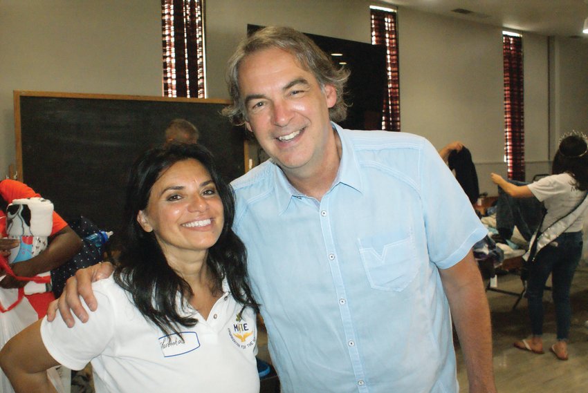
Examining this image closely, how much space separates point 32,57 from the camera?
532 centimetres

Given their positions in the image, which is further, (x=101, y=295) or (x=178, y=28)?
(x=178, y=28)

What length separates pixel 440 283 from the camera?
167 centimetres

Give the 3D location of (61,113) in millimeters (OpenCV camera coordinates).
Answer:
(-2354, -839, 5004)

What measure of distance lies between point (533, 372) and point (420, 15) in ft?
21.6

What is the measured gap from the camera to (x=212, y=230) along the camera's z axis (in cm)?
159

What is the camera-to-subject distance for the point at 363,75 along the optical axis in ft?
23.6

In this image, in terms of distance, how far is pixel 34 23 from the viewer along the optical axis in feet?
17.4

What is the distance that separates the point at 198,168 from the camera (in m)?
1.65

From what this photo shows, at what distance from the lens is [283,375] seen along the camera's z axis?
5.41 ft

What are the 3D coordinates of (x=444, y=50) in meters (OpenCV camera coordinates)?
(2.78, -2.71, 9.15)

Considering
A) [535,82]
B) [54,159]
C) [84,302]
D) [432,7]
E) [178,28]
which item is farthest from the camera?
[535,82]

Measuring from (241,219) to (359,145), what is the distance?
19.3 inches

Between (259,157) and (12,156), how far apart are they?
2881mm

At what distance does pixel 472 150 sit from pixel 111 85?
22.8 ft

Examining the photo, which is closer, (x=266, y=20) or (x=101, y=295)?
(x=101, y=295)

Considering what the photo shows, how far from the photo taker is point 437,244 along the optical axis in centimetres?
155

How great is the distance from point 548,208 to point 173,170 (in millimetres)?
3773

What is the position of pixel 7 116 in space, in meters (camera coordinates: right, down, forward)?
(-3.03, -0.85, 5.25)

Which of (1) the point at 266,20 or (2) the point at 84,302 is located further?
(1) the point at 266,20

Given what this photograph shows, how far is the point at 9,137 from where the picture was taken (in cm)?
528

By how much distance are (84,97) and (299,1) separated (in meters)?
3.55

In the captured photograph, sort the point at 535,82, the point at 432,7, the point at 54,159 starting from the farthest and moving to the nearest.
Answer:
the point at 535,82, the point at 432,7, the point at 54,159
